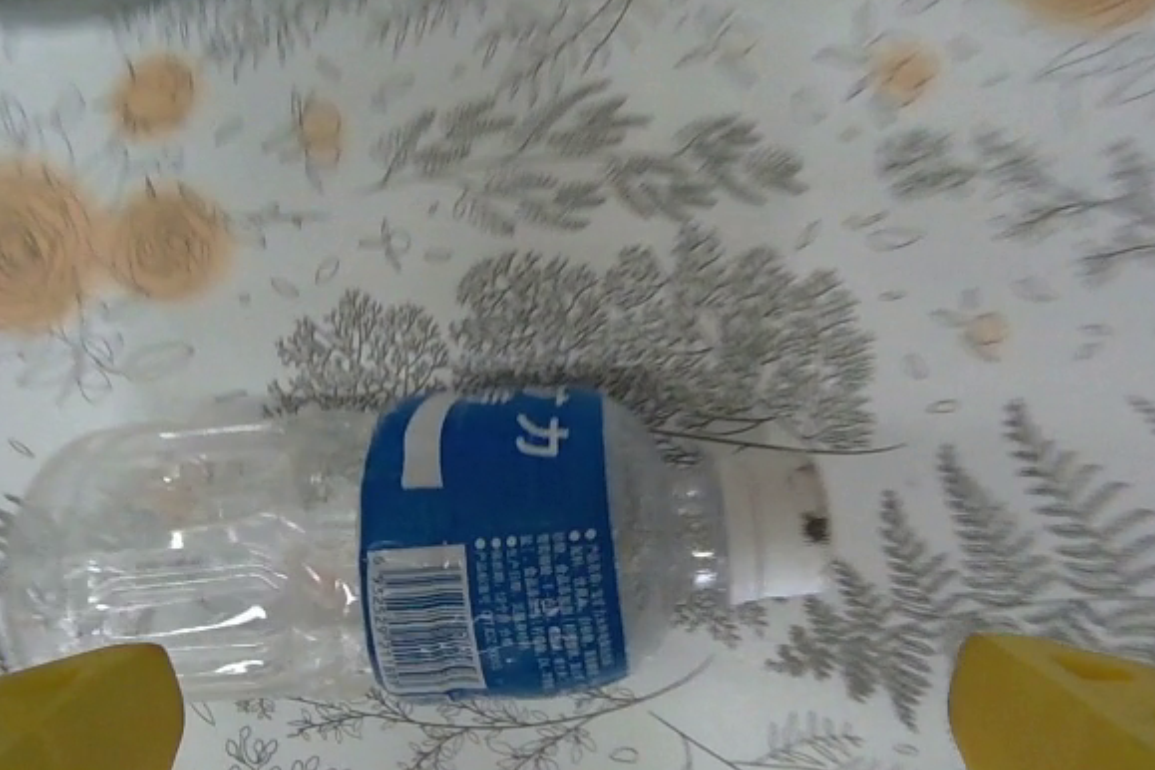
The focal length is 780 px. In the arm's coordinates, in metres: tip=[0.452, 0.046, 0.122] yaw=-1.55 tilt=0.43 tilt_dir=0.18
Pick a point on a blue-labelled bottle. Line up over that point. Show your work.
Blue-labelled bottle: at (431, 551)
Spot straight below the gripper: (581, 577)
Offset right in the picture: about -0.026 m
Offset up in the picture: about 0.005 m
Picture right, in the arm's axes = (cos(yaw), sin(yaw)) = (cos(-1.55), sin(-1.55)) = (0.021, -1.000)
Picture up, in the arm's axes = (-sin(yaw), cos(yaw)) = (1.000, 0.021)
Move = offset right * picture right + offset up * picture up = -0.026 * (0.021, -1.000) + 0.005 * (1.000, 0.021) = (0.004, 0.026) m
New position = tip + move = (0.452, 0.046) + (0.004, 0.026) = (0.456, 0.072) m
Length of the move = sqrt(0.004^2 + 0.026^2) = 0.026 m
Already lined up (within 0.02 m)? 0.026 >= 0.02, so no
